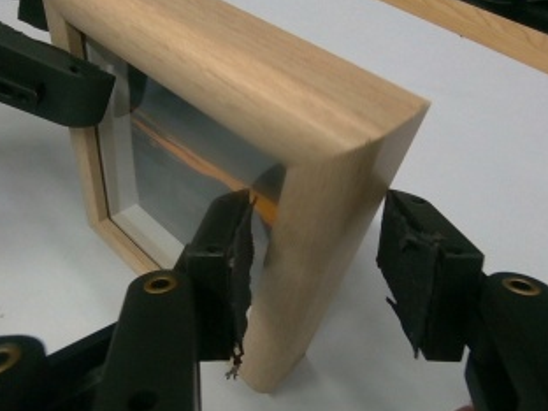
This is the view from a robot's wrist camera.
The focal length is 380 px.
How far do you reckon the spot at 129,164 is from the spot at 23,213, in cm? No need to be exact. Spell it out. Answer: nine centimetres
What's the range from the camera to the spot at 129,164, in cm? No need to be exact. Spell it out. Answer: sixteen centimetres
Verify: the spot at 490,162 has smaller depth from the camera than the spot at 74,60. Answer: no
